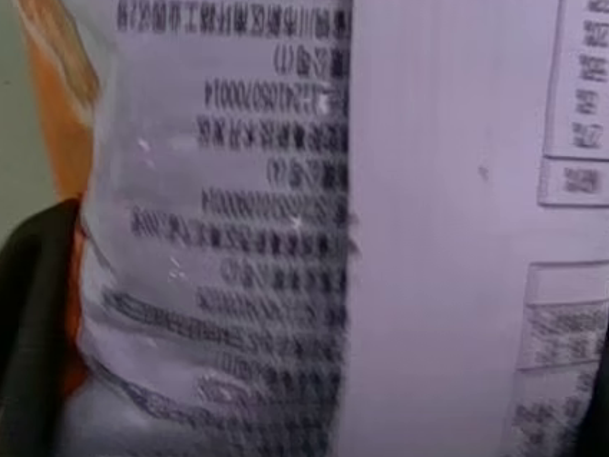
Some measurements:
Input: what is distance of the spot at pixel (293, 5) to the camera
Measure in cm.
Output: About 8 centimetres.
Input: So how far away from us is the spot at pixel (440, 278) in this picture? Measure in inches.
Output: About 3 inches.
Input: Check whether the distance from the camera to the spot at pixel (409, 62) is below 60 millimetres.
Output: Nope.
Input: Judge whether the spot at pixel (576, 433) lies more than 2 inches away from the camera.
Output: Yep.
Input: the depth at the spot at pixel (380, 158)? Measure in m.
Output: About 0.08 metres.
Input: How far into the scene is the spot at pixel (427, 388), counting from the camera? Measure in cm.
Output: About 9 centimetres.
